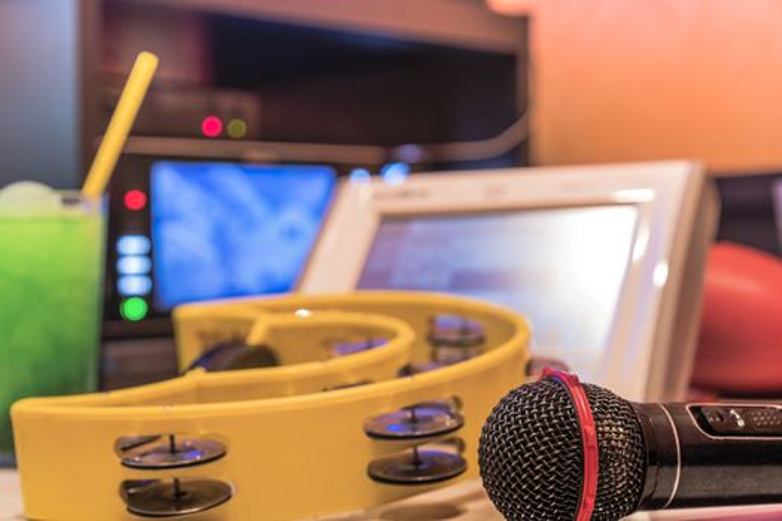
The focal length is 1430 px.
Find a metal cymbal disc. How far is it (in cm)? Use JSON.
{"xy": [173, 454], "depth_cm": 65.4}
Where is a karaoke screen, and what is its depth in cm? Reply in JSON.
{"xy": [519, 268], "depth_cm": 89.5}
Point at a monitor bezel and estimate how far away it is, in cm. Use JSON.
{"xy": [559, 188], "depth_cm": 91.8}
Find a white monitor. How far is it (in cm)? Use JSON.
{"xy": [544, 256], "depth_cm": 89.2}
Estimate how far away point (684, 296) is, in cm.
83.9
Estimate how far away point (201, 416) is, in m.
0.648
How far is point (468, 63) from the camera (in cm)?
138.5
